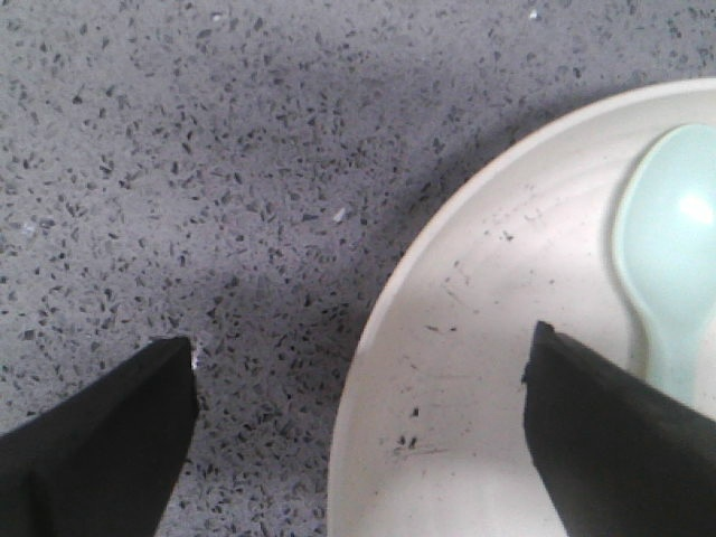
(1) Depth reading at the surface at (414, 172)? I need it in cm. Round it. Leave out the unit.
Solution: 15
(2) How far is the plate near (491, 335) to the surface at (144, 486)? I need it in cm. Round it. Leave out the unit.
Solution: 10
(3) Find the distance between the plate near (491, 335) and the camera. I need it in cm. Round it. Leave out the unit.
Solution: 15
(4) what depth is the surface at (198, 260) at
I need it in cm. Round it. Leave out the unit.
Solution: 15
